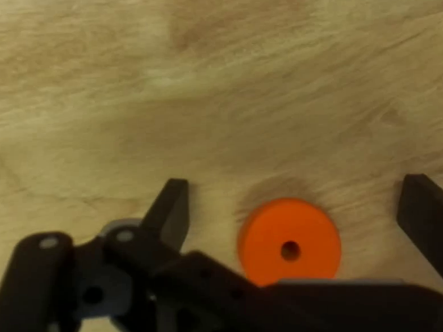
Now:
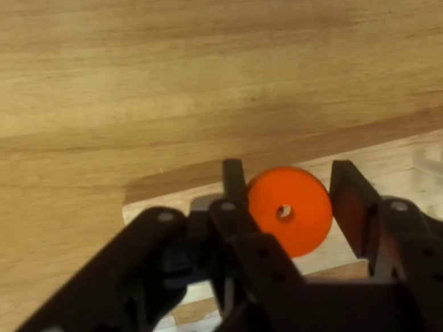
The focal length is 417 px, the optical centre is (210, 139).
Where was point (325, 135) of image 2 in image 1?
out of view
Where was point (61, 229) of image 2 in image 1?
out of view
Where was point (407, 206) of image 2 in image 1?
on the gripper
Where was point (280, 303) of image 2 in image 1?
on the gripper
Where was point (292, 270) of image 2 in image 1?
on the gripper
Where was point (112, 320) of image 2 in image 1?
on the gripper
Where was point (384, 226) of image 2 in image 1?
on the gripper
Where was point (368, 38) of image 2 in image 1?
out of view
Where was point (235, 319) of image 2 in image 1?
on the gripper
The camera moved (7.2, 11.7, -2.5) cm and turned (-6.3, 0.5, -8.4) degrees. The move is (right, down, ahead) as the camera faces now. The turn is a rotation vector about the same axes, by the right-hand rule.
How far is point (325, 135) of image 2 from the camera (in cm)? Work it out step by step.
In image 1: out of view, so can't triangulate
Estimated depth ≈ 20.7 cm
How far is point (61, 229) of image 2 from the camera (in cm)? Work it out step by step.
In image 1: out of view, so can't triangulate
Estimated depth ≈ 20.6 cm
